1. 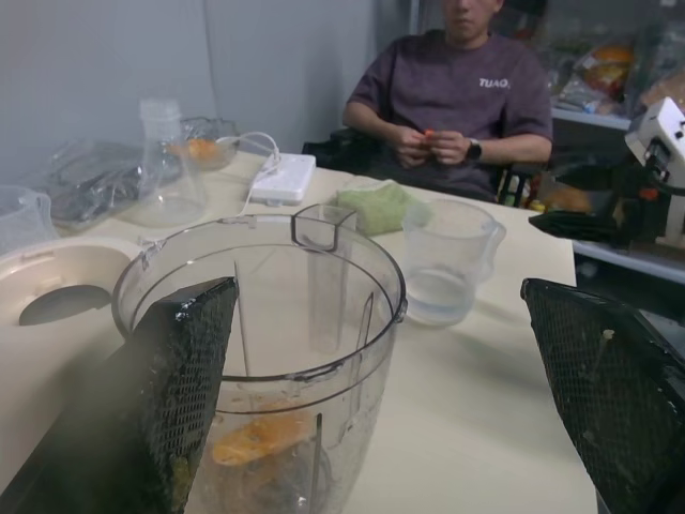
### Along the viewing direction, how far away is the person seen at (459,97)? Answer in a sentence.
That's 1.146 meters.

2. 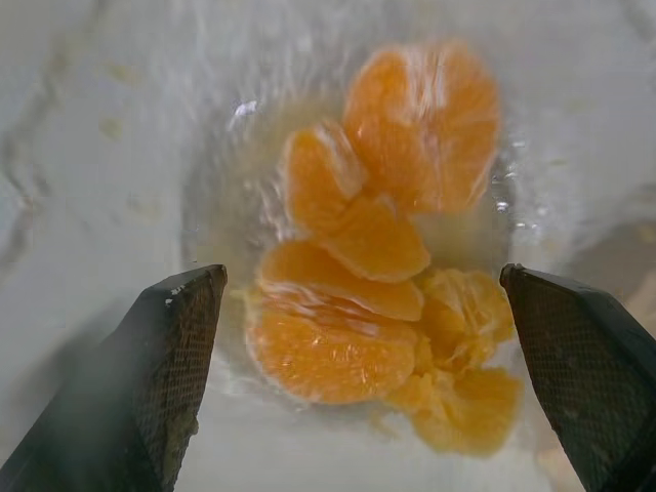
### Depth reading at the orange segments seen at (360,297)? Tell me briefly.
Roughly 0.120 meters from the viewpoint.

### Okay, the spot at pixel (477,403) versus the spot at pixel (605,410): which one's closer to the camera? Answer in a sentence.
The spot at pixel (605,410) is nearer the lens.

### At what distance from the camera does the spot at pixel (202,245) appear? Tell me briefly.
Close to 0.147 meters.

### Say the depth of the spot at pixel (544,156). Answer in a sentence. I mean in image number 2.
I'd estimate 0.164 meters.

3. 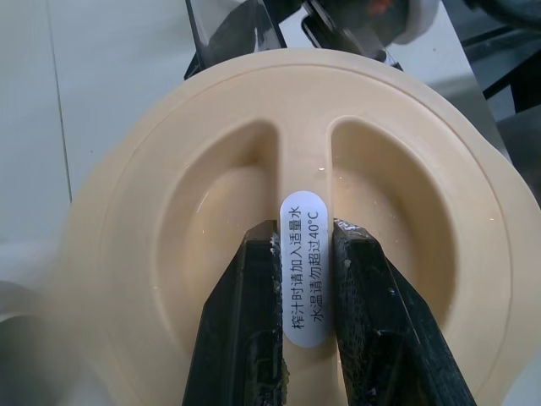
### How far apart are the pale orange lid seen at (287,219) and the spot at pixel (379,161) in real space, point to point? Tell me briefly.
About 0.041 meters.

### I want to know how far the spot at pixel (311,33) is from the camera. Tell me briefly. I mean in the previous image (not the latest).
Close to 0.138 meters.

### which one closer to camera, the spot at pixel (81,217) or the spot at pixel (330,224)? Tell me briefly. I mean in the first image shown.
The spot at pixel (330,224), it seems.

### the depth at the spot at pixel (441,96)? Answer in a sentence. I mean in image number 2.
The camera is 0.124 meters from the spot at pixel (441,96).

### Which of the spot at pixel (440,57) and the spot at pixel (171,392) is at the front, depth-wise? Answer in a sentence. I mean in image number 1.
The spot at pixel (171,392) is in front.

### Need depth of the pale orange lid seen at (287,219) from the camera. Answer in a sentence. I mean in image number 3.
The camera is 0.091 meters from the pale orange lid seen at (287,219).

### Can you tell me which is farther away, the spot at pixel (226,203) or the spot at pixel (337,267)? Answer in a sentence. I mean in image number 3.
The spot at pixel (226,203) lies farther out.

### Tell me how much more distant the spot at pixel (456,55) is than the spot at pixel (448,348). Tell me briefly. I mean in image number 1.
Roughly 0.745 meters.

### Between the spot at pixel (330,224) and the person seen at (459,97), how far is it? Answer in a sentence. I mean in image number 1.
They're about 1.050 meters apart.

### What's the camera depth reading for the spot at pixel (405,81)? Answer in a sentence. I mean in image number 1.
I'd say 1.195 meters.

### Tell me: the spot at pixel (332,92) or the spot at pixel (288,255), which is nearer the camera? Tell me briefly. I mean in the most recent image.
Closer: the spot at pixel (288,255)

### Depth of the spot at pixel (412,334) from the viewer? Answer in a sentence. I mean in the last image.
I'd estimate 0.059 meters.

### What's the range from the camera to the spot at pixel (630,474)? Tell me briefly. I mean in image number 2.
Roughly 0.060 meters.

